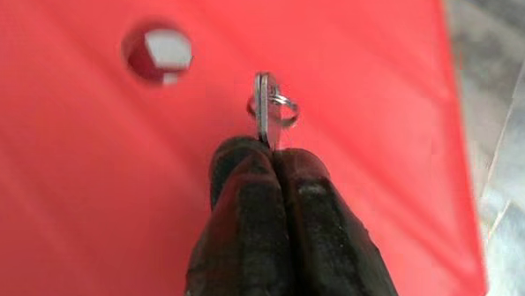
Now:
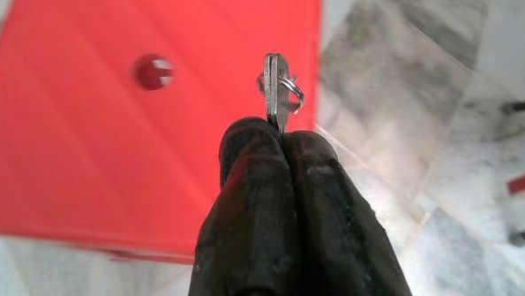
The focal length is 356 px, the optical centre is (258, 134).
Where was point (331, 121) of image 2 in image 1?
hidden
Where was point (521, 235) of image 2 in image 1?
out of view
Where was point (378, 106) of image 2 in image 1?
hidden
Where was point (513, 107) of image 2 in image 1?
out of view
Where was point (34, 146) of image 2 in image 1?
out of view
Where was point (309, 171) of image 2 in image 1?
on the gripper
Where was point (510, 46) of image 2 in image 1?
out of view
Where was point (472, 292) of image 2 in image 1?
out of view
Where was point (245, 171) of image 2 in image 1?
on the gripper
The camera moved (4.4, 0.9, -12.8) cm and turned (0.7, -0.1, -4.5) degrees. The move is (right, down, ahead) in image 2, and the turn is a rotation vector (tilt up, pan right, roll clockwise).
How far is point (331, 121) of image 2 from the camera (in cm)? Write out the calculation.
Match in image 1: hidden, so can't triangulate
Depth by eye ≈ 72.8 cm
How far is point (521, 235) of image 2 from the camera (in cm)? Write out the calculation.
Match in image 1: out of view, so can't triangulate
Depth by eye ≈ 63.9 cm
